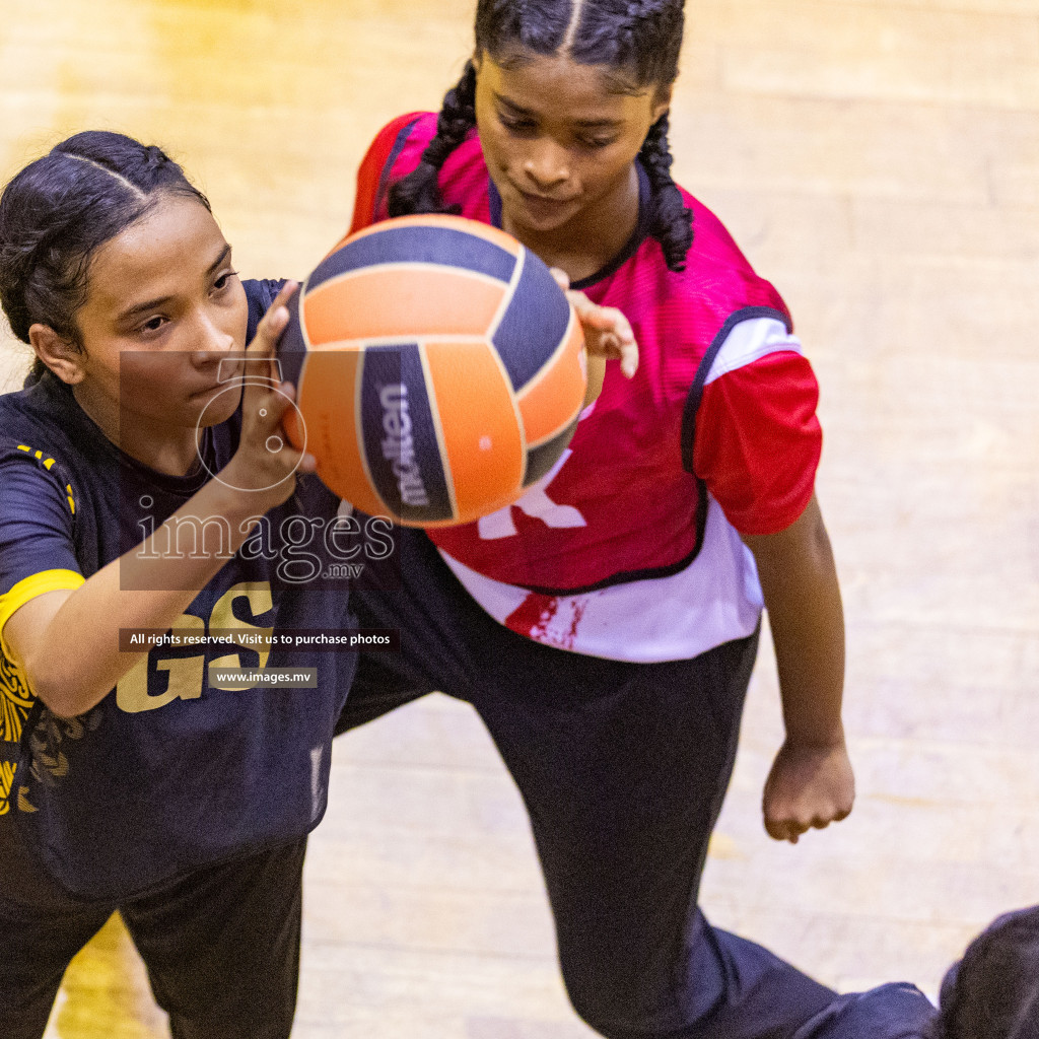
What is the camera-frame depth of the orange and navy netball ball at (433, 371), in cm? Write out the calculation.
Edge pixels: (427, 214), (427, 528)
Physical size across the line of sight ≈ 22.8 cm
Size in the image = 528 − 214 = 314 px
Focal length ≈ 8270 px
Depth = focal length × physical size ÷ size in the image = 8270 × 22.8 ÷ 314 = 600.5 cm
